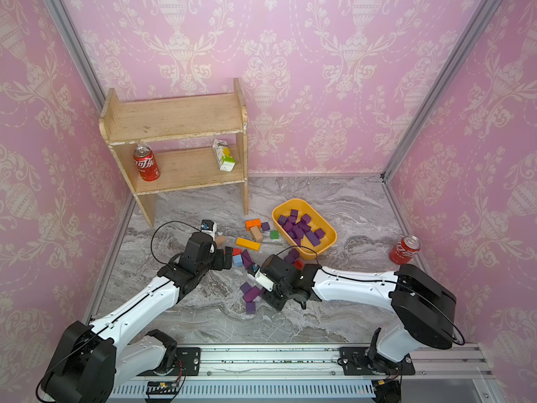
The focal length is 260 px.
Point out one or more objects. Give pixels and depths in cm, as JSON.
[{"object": "green white juice carton", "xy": [225, 159], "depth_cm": 91.2}, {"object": "wooden two-tier shelf", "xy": [183, 169], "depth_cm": 96.0}, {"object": "red cola can on shelf", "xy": [148, 167], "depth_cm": 85.8}, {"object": "tan wood brick upright", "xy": [255, 232], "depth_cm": 101.1}]
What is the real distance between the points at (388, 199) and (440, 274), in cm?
35.4
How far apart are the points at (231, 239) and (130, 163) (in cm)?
45.1
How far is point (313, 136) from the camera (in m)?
1.093
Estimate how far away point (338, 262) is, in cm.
95.5
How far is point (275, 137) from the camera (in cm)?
109.5
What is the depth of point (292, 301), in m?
0.863
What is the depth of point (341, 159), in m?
1.190
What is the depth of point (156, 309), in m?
0.530
